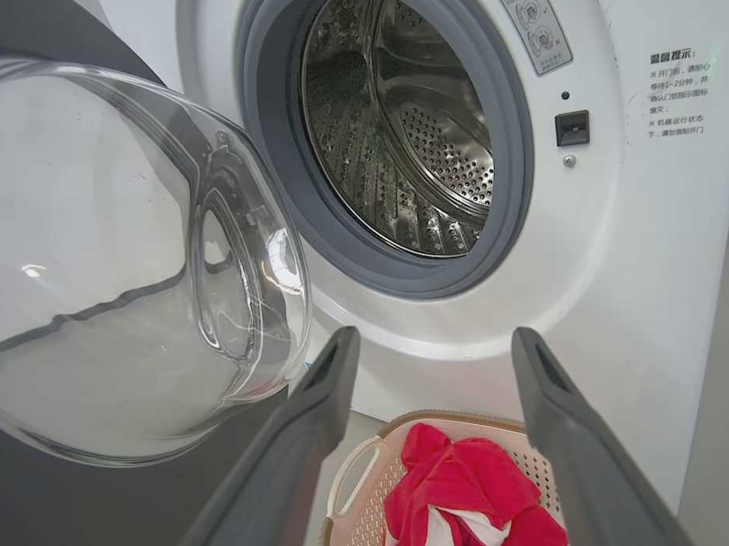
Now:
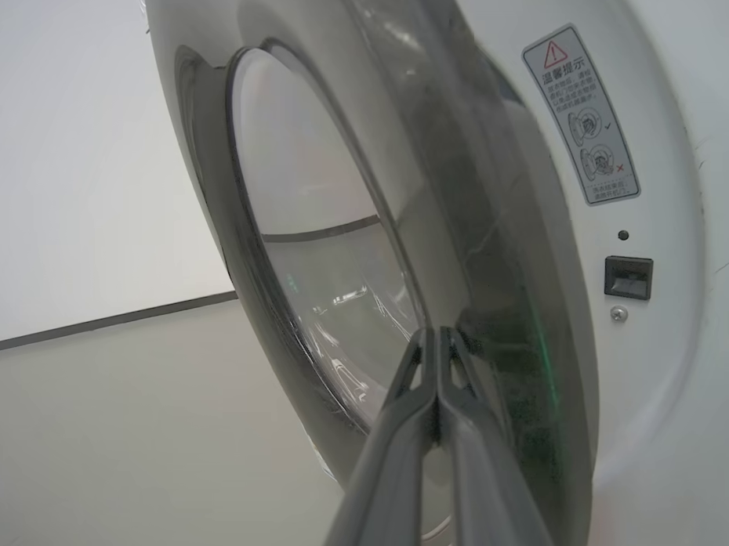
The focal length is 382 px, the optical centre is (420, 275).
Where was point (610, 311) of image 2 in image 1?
[563, 159]
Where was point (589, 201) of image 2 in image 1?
[538, 73]
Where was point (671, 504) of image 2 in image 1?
[622, 298]
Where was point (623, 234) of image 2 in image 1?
[565, 94]
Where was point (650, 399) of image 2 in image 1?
[598, 221]
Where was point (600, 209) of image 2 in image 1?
[547, 78]
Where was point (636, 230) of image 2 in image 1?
[573, 89]
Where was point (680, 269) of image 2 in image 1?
[606, 111]
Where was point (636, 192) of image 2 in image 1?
[570, 59]
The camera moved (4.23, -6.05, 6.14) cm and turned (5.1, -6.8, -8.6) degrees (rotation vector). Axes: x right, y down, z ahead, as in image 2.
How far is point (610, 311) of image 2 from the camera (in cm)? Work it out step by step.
Same point in image 1: (563, 159)
Lens distortion: small
Without the rotation = (563, 159) rotated by (-5.1, 6.8, 8.6) degrees = (628, 216)
Shift in y = 216 - 311 = -95 px
Pixels from centre = 216 - 275 = -59 px
Depth = (focal length × move down - pixels from centre × move ahead) / shift = (382 × (-6.05) - (-59) × 6.14) / (-95) = (-2311.1 - (-362.26)) / (-95) = -1948.84 / (-95) = 20.5 cm
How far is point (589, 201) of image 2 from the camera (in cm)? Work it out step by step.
Same point in image 1: (538, 73)
Lens distortion: small
Without the rotation = (538, 73) rotated by (-5.1, 6.8, 8.6) degrees = (611, 129)
Shift in y = 129 - 201 = -72 px
Pixels from centre = 129 - 275 = -146 px
Depth = (focal length × move down - pixels from centre × move ahead) / shift = (382 × (-6.05) - (-146) × 6.14) / (-72) = (-2311.1 - (-896.44)) / (-72) = -1414.66 / (-72) = 19.6 cm
